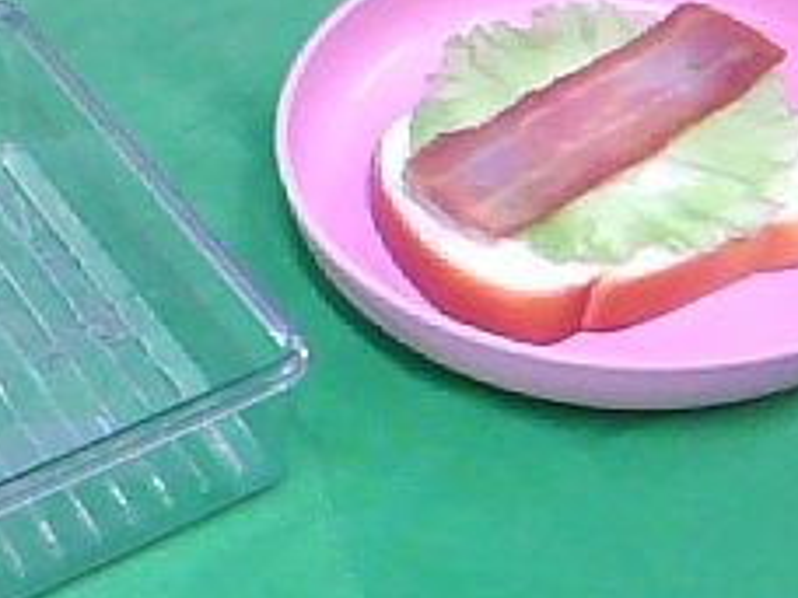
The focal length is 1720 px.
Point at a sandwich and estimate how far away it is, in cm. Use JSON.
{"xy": [600, 166], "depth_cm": 50.7}
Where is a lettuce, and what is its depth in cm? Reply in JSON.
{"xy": [708, 190], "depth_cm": 50.2}
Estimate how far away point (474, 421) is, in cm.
48.2
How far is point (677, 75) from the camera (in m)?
0.529
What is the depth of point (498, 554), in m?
0.452
